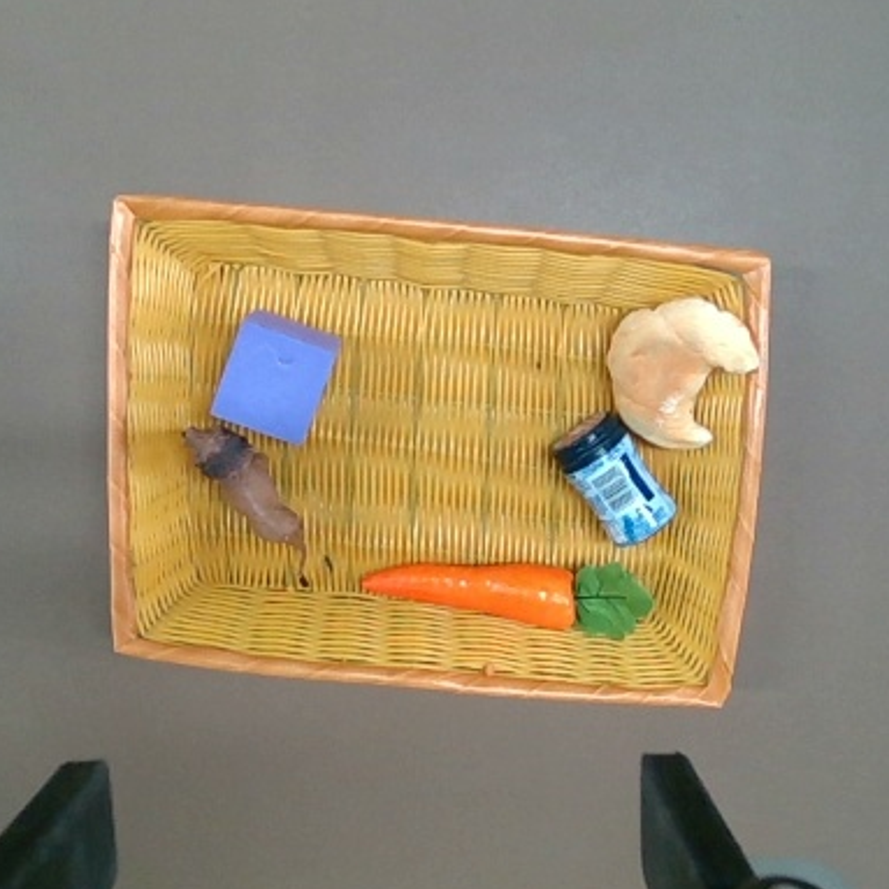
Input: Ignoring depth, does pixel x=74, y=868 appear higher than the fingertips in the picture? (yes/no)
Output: No.
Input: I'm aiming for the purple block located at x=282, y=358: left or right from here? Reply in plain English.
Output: In the photo, the purple block located at x=282, y=358 is found to the left of the gripper.
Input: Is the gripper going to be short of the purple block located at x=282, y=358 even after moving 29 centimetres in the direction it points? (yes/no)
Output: yes
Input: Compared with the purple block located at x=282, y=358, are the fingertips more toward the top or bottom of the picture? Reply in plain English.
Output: The fingertips are nearer the bottom of the picture than the purple block located at x=282, y=358.
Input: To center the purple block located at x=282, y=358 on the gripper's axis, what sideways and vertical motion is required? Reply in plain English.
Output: The in-plane displacement from the gripper axis to the purple block located at x=282, y=358 amounts to 7.8 centimetres left and 6.6 centimetres up.
